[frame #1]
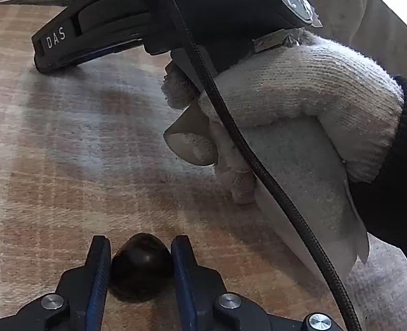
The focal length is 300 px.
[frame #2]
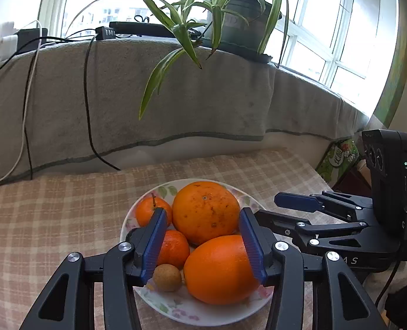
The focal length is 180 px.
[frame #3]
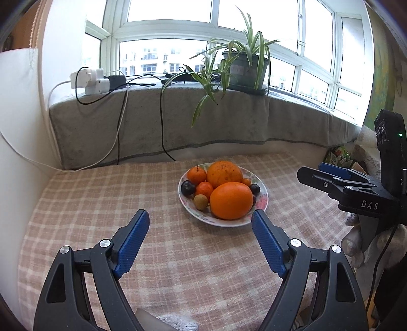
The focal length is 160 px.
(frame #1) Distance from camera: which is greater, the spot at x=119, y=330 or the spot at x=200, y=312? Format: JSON {"estimate": "spot at x=119, y=330"}
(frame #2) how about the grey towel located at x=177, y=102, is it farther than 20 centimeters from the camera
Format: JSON {"estimate": true}
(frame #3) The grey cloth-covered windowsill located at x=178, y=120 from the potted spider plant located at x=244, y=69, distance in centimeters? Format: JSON {"estimate_cm": 23.8}
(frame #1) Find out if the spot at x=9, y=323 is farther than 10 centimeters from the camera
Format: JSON {"estimate": false}
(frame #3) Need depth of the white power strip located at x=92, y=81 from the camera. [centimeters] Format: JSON {"estimate_cm": 27.3}
